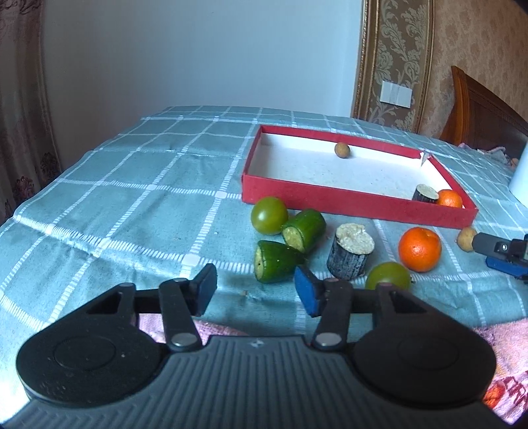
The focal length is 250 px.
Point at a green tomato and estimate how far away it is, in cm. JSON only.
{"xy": [269, 215], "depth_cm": 20.8}
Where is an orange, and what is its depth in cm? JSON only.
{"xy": [449, 199], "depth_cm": 23.5}
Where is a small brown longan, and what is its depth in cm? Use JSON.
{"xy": [342, 150], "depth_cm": 36.6}
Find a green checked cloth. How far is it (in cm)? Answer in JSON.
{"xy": [132, 205], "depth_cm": 25.2}
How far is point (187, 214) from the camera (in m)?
0.244
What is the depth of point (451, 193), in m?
0.237
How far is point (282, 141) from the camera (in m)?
0.397
